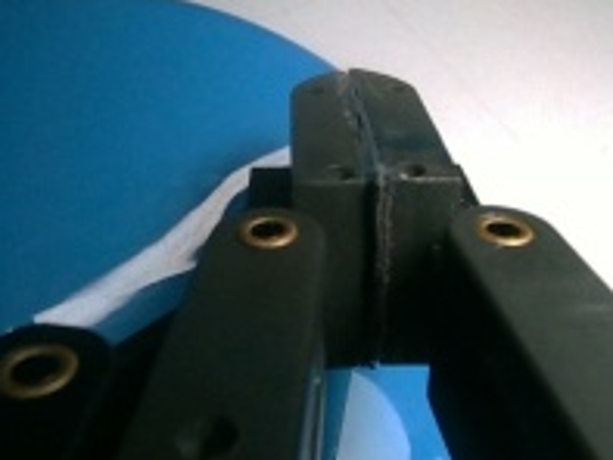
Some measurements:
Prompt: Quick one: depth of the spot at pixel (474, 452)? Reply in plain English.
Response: 6.9 cm or so.

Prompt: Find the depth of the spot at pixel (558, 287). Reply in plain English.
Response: I'd say 6.3 cm.

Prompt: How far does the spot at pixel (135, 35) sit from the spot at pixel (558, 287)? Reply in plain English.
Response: Roughly 9.5 cm.

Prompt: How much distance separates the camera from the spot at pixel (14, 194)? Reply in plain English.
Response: 10.6 cm from the camera.

